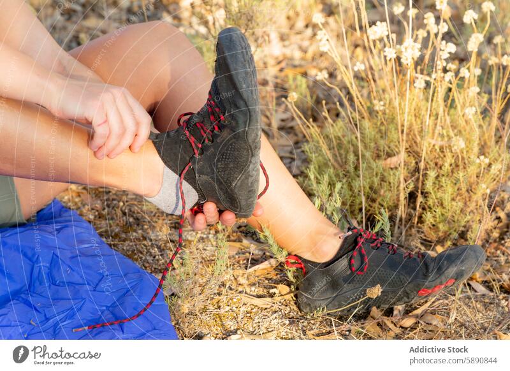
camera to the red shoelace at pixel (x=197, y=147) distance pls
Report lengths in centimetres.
110 cm
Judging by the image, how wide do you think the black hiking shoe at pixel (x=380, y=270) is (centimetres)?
11 cm
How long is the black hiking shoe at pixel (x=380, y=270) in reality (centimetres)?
27 cm
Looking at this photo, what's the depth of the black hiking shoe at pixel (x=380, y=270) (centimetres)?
122 cm
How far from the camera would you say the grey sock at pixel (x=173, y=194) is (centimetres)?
112 cm
